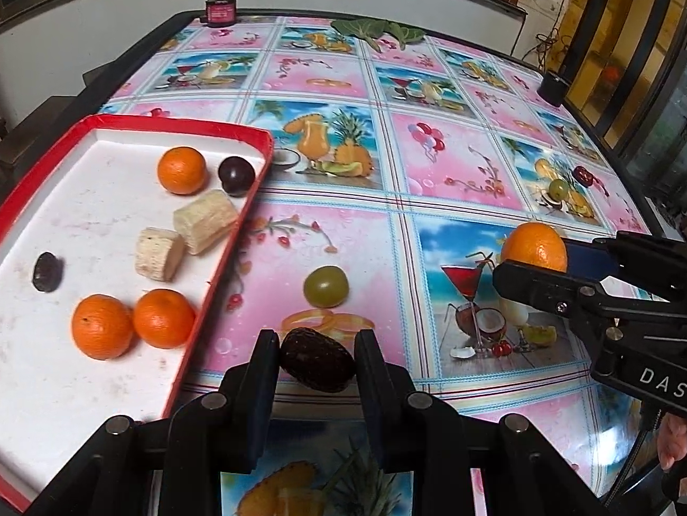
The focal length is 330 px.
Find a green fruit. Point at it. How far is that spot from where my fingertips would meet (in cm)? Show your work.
Where the fingertips would meet: pixel (314, 339), depth ≈ 13.1 cm
Green fruit: pixel (324, 288), depth ≈ 18.2 cm
Ahead = object depth - fingertip depth = 18.2 - 13.1 = 5.1 cm
Right of the fingertips ≈ 0.5 cm
Down from the fingertips ≈ -1.6 cm
Straight-line distance = √(ahead² + right² + down²) = √(5.1² + 0.5² + (-1.6)²) = 5.4 cm
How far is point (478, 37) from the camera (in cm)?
109.3
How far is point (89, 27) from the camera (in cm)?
92.2
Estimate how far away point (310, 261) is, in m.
0.212
